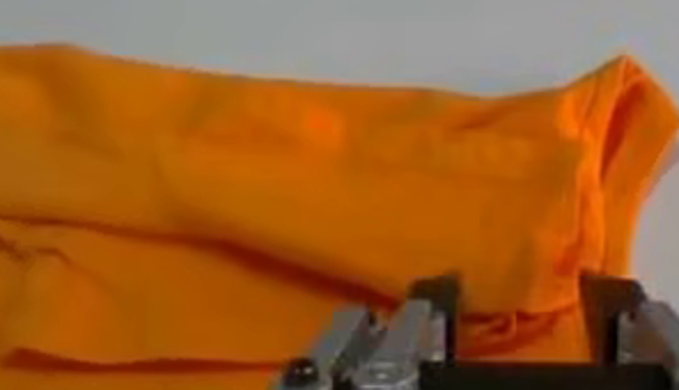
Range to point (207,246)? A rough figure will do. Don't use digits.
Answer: two hundred eighty-nine millimetres
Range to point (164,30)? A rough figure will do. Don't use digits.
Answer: three hundred ninety-three millimetres
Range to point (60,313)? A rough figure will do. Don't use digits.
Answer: two hundred sixty-eight millimetres
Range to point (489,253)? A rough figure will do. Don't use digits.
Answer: two hundred sixty-five millimetres
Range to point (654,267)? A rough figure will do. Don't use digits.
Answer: two hundred sixty-four millimetres
